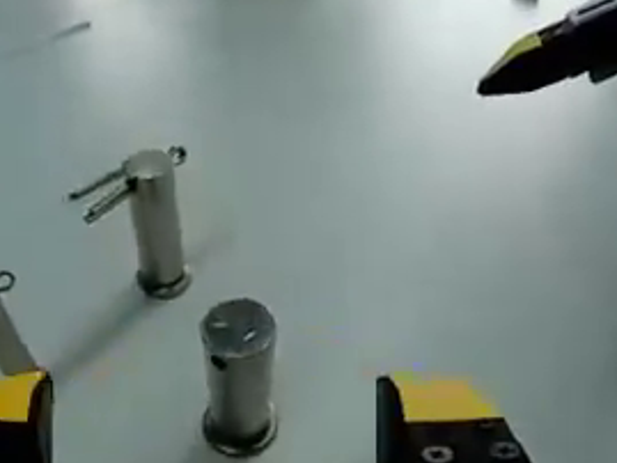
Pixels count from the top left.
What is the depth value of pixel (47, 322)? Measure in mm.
Looks like 188 mm.

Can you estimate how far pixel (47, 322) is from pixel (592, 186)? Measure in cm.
Looks like 34.4 cm.

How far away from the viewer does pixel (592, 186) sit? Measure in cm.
The camera is 30.4 cm from pixel (592, 186).

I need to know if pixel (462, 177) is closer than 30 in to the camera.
Yes.

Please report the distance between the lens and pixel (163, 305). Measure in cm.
20.5 cm, roughly.

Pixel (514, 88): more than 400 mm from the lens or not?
No.

